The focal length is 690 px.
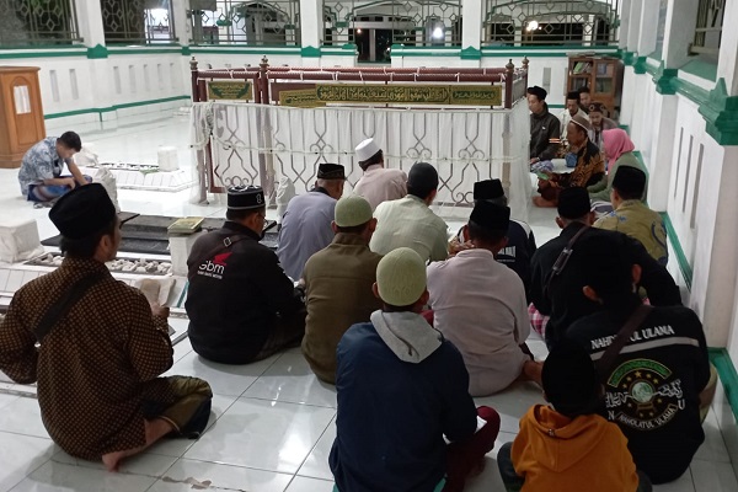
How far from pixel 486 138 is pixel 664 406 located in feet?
12.8

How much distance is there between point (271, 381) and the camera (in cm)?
333

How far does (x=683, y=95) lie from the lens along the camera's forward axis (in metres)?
4.40

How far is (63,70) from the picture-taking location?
484 inches

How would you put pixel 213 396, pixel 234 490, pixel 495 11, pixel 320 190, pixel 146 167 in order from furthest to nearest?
pixel 495 11 → pixel 146 167 → pixel 320 190 → pixel 213 396 → pixel 234 490

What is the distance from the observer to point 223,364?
11.5 ft

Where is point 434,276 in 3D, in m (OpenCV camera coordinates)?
(0.28, 0.13, 2.92)

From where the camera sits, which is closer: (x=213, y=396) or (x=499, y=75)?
(x=213, y=396)

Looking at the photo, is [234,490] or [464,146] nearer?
[234,490]

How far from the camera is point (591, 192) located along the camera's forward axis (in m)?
6.20

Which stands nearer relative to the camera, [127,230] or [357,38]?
[127,230]

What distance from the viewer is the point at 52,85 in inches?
475

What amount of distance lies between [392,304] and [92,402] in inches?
48.4

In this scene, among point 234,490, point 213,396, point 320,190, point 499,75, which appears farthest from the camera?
point 499,75

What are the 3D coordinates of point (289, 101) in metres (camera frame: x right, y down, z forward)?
(-0.71, -1.30, 6.17)

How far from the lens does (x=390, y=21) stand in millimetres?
14992

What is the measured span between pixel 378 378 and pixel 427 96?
4200mm

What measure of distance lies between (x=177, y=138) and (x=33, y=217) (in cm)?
524

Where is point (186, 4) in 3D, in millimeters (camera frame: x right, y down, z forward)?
(-3996, -5288, 15016)

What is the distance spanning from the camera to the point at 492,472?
260 centimetres

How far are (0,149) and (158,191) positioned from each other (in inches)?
114

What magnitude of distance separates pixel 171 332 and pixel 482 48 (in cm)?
987

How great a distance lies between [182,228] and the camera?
181 inches
